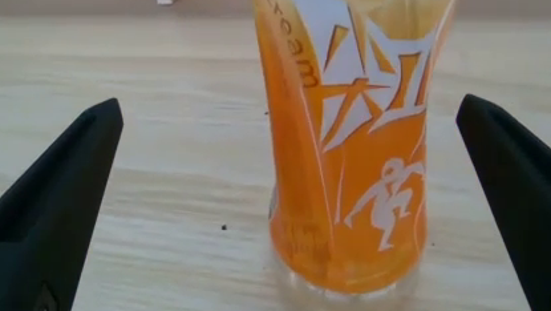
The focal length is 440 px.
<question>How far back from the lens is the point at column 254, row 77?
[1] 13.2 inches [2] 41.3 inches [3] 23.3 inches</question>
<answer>1</answer>
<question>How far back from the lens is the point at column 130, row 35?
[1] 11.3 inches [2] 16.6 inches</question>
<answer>2</answer>
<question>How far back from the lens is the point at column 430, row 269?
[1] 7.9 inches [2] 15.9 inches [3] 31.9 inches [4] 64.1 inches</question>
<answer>1</answer>
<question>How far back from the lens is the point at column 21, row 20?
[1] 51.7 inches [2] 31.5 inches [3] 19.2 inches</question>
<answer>3</answer>
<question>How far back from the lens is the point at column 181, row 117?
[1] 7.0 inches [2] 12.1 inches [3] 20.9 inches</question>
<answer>2</answer>
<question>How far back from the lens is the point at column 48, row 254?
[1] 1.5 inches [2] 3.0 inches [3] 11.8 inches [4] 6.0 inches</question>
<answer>2</answer>
